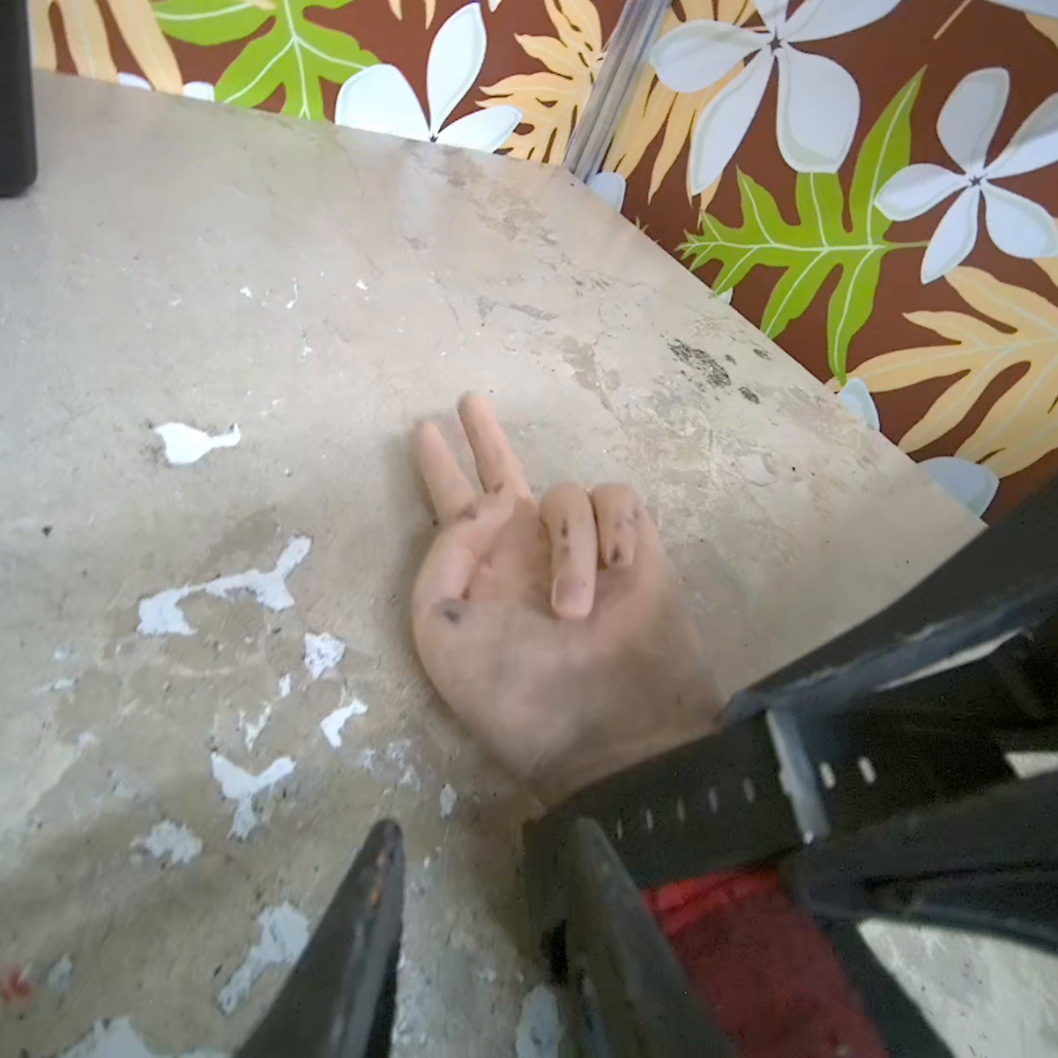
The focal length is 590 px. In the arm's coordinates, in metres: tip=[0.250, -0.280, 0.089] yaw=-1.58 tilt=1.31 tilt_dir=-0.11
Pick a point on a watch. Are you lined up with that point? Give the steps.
Watch: at (684, 811)
Spot straight below the gripper: (374, 976)
Error right in the image ≈ 0.036 m
Error up in the image ≈ 0.010 m
Image right, in the arm's axes = (cos(yaw), sin(yaw)) = (cos(-1.58), sin(-1.58)) = (-0.009, -1.000)
Image up, in the arm's axes = (-sin(yaw), cos(yaw)) = (1.000, -0.009)
Move = error right * image right + error up * image up = 0.036 * (-0.009, -1.000) + 0.010 * (1.000, -0.009) = (0.010, -0.036) m
Goal = tip + move = (0.250, -0.280) + (0.010, -0.036) = (0.260, -0.316) m
Length of the move = sqrt(0.010^2 + (-0.036)^2) = 0.037 m
Lined up (within 0.02 m)? 0.037 >= 0.02, so no
